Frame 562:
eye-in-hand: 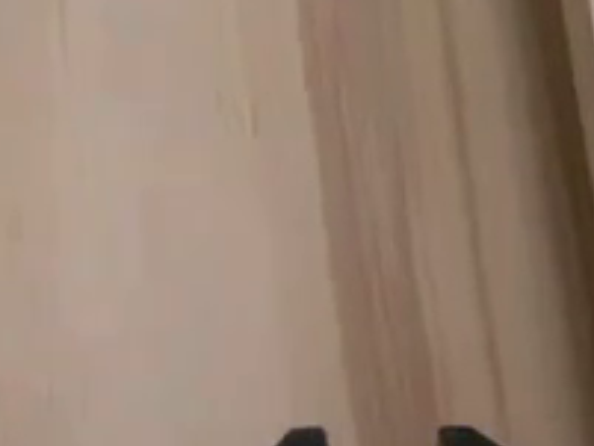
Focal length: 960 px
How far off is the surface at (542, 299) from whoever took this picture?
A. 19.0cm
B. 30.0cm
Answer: B
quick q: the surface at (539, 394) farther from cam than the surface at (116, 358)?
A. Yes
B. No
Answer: A
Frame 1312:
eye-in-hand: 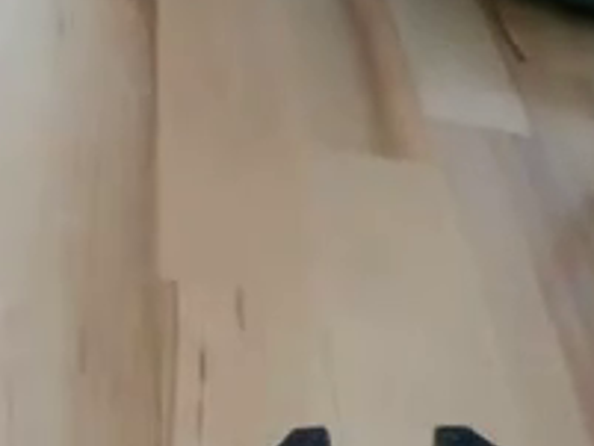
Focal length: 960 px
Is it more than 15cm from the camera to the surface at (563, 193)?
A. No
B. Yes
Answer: B
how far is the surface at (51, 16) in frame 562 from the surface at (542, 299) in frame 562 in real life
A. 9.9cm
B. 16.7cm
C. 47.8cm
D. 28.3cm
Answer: B
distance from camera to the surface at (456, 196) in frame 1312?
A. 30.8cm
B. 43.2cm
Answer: A
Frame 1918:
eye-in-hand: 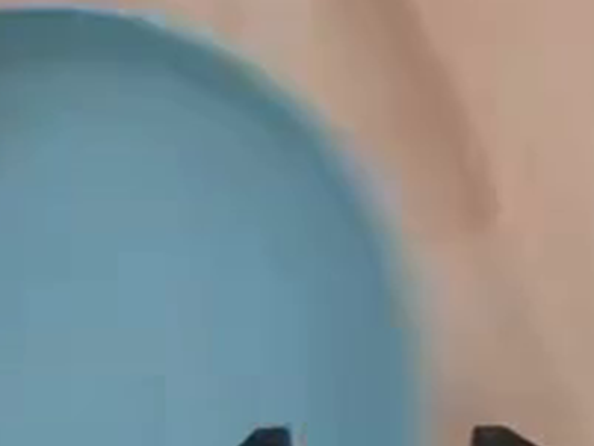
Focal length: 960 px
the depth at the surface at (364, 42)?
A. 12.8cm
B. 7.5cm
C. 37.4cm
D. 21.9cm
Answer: C
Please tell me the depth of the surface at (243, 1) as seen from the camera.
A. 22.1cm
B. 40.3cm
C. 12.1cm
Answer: B
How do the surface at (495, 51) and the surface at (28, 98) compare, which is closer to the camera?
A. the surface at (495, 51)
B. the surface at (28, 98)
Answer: B
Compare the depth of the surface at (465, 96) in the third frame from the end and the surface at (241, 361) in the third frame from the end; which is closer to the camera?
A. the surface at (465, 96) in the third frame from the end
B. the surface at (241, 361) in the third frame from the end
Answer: B
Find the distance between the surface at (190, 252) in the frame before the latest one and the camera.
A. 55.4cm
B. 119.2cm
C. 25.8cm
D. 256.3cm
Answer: C
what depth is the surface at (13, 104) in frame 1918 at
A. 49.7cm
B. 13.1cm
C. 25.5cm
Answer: C
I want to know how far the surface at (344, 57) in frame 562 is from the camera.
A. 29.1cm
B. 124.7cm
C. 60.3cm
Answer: A
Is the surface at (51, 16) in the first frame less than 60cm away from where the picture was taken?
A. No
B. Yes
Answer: B
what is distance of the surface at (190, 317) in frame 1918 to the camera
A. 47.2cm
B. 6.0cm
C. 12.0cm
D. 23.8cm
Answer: D
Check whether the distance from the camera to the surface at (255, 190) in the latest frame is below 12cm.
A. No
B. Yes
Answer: A
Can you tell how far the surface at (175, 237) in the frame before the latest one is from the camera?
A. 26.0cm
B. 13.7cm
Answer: A
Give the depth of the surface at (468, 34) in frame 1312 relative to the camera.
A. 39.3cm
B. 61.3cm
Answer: A
